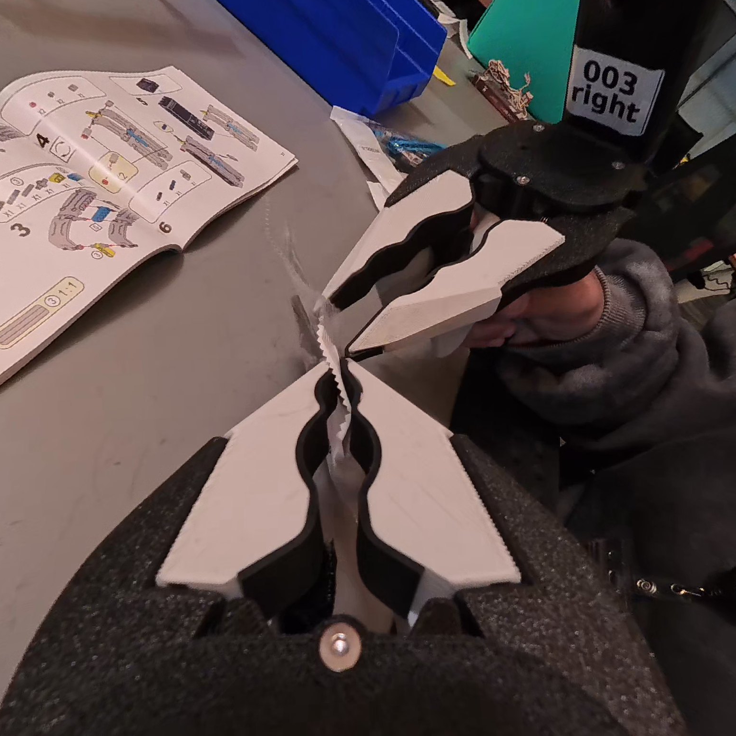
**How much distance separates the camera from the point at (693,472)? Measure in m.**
0.253m from the camera.

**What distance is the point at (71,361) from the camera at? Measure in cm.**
The point at (71,361) sits about 17.7cm away.

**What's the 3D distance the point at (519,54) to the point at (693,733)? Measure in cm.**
Roughly 151.7cm.

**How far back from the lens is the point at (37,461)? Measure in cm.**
Close to 14.8cm.

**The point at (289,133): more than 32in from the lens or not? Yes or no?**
No.

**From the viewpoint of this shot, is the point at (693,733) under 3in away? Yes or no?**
No.

